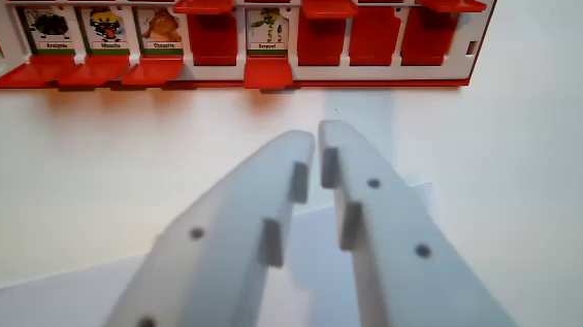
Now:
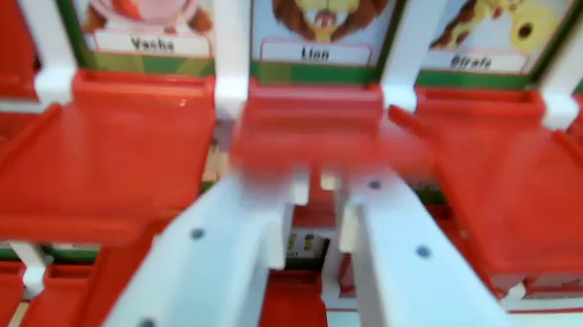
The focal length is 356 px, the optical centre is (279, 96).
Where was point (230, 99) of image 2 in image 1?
out of view
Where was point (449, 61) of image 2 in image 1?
out of view
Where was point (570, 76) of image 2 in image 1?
out of view
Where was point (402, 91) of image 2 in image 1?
out of view
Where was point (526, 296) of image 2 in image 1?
[403, 65]
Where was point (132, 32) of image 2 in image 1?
out of view
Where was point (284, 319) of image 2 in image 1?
[268, 70]
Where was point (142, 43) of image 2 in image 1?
out of view
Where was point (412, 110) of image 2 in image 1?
out of view
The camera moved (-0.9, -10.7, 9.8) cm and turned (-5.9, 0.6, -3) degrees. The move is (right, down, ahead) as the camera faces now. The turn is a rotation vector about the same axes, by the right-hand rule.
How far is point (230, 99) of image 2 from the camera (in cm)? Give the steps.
Match in image 1: out of view, so can't triangulate
Depth: about 6.6 cm
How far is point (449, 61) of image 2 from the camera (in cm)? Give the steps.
Match in image 1: out of view, so can't triangulate
Depth: about 7.0 cm
